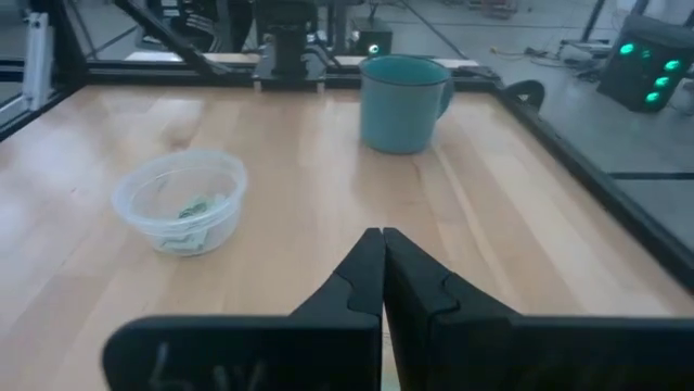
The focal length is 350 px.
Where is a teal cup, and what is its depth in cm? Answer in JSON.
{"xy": [403, 101], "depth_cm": 40.6}
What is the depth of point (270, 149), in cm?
45.1
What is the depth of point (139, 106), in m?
0.537
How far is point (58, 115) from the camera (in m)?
0.503
